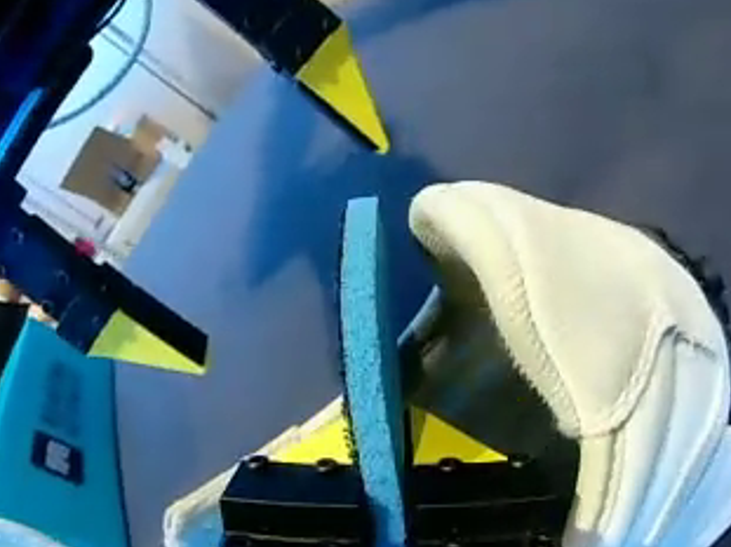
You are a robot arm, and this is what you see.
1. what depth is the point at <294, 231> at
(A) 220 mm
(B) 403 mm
(B)
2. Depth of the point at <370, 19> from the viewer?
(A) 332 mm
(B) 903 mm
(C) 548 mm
(C)
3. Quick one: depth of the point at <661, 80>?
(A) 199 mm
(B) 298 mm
(A)
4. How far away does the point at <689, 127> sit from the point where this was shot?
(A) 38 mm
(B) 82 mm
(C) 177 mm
(C)
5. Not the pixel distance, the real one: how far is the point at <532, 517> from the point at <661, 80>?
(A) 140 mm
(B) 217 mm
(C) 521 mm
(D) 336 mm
(B)
